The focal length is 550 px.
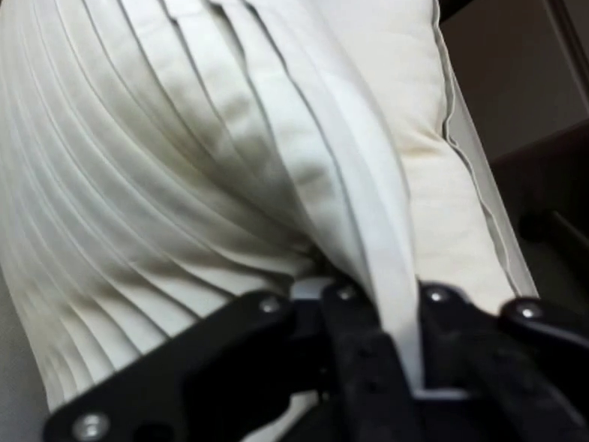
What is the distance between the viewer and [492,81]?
1.34 m

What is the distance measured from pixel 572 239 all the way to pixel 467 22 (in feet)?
1.91

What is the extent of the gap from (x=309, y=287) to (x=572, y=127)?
122.7cm

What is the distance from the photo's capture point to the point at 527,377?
9.5 cm

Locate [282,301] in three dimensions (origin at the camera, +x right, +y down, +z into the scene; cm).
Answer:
(-0.3, 1.8, 12.4)

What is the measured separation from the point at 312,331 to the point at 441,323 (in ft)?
0.09

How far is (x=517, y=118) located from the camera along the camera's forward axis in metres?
1.30

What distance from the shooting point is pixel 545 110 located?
1.25m

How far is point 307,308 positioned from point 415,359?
2.6 cm

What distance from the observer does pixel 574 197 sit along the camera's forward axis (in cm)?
158.9

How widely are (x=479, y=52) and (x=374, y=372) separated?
4.609 feet

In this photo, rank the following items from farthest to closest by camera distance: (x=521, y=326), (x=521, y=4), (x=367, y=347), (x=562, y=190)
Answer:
(x=562, y=190)
(x=521, y=4)
(x=521, y=326)
(x=367, y=347)

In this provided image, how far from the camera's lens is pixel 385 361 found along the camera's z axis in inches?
3.81

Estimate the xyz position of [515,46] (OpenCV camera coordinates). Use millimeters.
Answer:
(495, -394, 1288)

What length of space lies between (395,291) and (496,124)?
4.345 ft

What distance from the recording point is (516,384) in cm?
9.3

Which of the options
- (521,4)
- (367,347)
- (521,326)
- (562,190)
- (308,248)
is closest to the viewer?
(367,347)

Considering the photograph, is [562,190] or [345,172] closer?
[345,172]

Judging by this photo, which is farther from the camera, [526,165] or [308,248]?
[526,165]

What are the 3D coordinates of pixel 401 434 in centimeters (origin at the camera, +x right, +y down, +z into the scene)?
(1.4, 2.9, 7.7)

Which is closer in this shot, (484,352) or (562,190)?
(484,352)

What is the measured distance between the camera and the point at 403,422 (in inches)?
3.13

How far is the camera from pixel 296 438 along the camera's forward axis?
87mm
